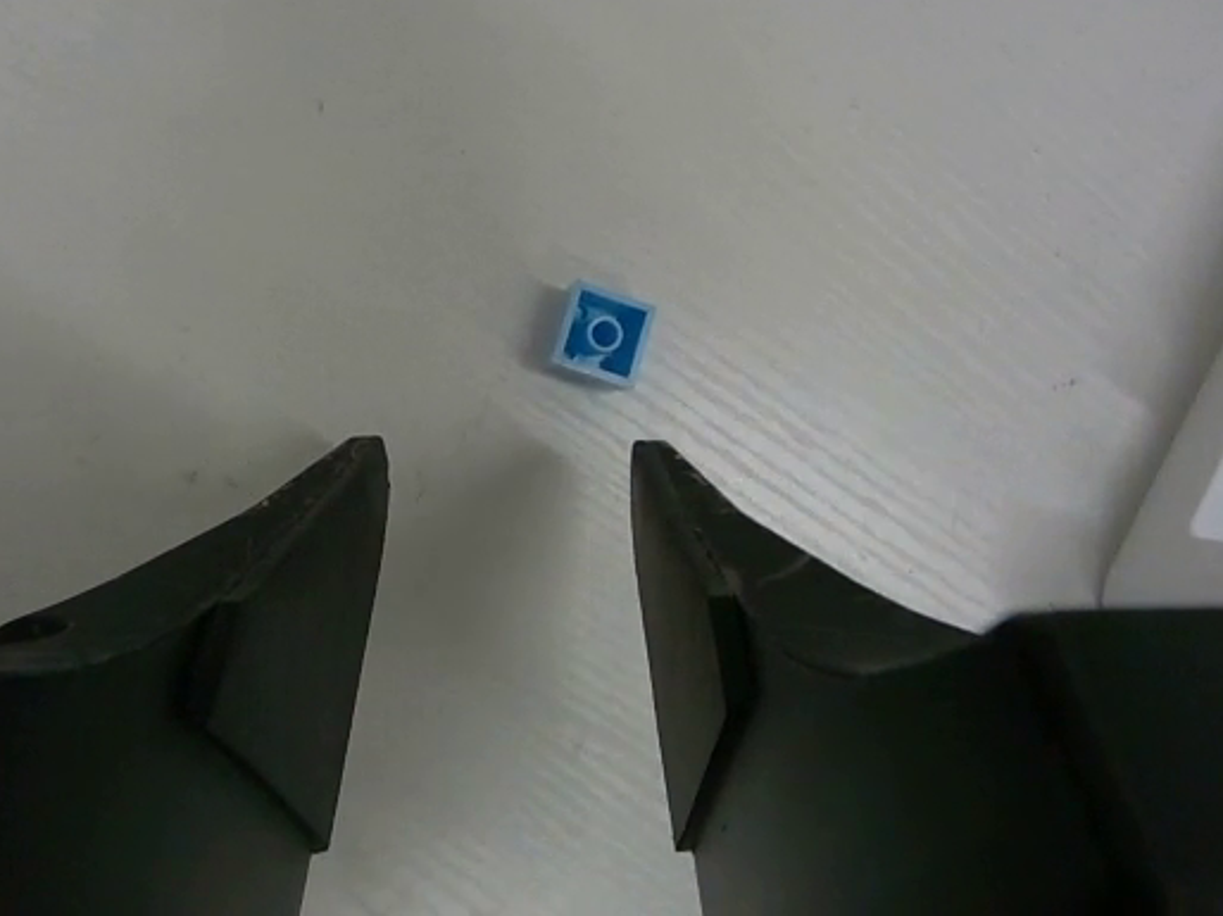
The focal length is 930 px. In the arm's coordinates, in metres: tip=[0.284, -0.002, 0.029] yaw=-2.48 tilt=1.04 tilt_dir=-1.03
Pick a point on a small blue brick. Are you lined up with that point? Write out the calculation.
Small blue brick: pixel (603, 339)
Going straight down, the gripper lands at: (501, 463)
Gap right in the image ≈ 0.017 m
Gap up in the image ≈ 0.022 m
Image right, in the arm's axes = (cos(yaw), sin(yaw)) = (cos(-2.48), sin(-2.48)) = (-0.789, -0.614)
Image up, in the arm's axes = (-sin(yaw), cos(yaw)) = (0.614, -0.789)
Move = gap right · image right + gap up · image up = 0.017 · (-0.789, -0.614) + 0.022 · (0.614, -0.789) = (0.000, -0.028) m
Goal = tip + move = (0.284, -0.002) + (0.000, -0.028) = (0.284, -0.030) m
Length of the move = √(0.000² + (-0.028)²) = 0.028 m
Lined up (within 0.02 m)? 0.028 ≥ 0.02, so no
